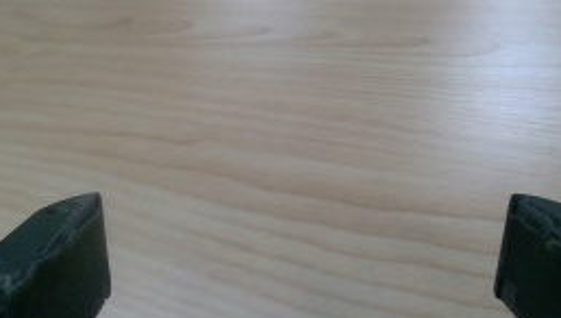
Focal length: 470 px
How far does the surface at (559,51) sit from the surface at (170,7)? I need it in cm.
roughly 21.7 cm
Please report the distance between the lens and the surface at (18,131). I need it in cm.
roughly 22.6 cm
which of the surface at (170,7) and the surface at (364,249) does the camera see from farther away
the surface at (170,7)
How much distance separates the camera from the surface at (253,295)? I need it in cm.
roughly 14.9 cm
